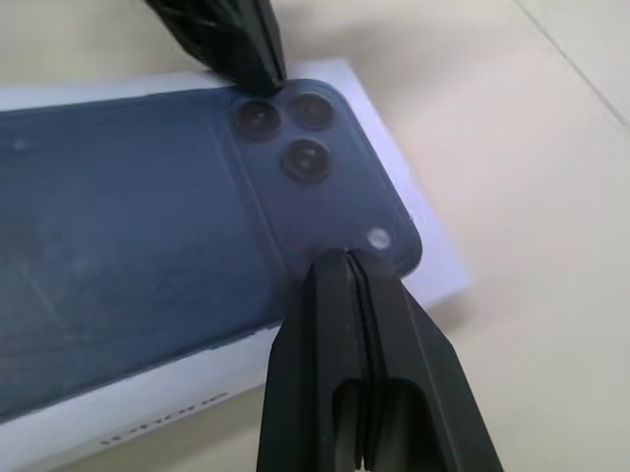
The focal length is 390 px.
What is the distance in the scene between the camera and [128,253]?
0.301 feet

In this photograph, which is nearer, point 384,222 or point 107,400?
point 107,400

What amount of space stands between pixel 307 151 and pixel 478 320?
0.268ft

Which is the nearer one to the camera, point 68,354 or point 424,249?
point 68,354

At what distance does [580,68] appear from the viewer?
0.220 meters

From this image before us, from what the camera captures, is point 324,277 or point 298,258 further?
point 298,258

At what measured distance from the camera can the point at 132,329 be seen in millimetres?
87

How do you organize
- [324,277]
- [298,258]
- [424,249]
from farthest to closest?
[424,249] > [298,258] > [324,277]

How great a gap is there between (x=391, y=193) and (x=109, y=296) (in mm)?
82

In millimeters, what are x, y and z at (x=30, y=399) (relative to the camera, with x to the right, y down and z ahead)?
(-56, 33, 77)

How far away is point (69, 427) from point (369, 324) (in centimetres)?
6.5

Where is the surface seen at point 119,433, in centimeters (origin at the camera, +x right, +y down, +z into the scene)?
(-4.1, 4.2, 8.2)

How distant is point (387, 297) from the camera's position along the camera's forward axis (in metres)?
0.072

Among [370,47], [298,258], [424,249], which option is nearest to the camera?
[298,258]

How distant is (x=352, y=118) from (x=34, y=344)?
0.353 ft

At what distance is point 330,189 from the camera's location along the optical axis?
115mm

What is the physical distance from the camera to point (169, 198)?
101 millimetres

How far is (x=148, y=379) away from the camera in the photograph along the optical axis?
85mm

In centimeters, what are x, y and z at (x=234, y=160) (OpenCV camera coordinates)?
(-2.1, -2.1, 11.1)

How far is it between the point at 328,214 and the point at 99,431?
0.244 ft

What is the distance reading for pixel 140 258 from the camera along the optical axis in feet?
0.302

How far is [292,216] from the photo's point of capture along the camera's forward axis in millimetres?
108

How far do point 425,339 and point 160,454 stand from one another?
0.245 feet
